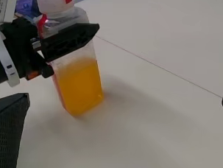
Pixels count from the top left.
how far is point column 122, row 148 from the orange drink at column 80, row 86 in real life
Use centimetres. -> about 9.6 centimetres
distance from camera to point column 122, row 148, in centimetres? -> about 32.3 centimetres
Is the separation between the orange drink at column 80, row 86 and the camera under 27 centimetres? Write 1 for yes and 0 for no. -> 0
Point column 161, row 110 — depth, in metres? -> about 0.364 metres
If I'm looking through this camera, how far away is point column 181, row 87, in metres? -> about 0.397 metres
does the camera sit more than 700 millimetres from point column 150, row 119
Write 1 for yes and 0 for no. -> 0
